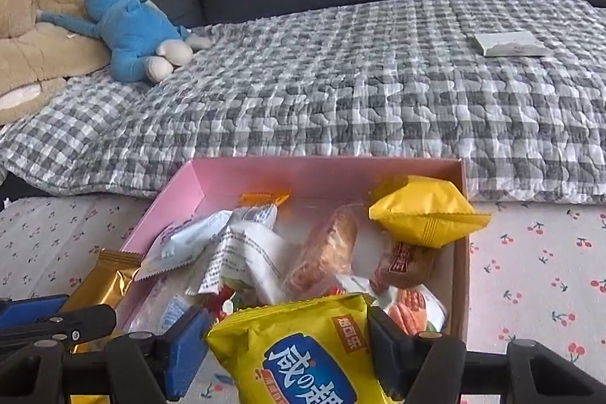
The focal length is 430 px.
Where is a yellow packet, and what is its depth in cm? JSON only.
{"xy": [422, 210], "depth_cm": 24.9}
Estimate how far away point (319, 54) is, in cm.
55.2
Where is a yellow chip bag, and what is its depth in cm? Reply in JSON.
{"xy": [299, 363], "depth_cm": 11.8}
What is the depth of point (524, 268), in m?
0.282
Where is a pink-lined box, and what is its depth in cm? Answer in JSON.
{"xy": [208, 184], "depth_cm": 41.7}
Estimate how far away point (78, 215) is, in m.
0.478
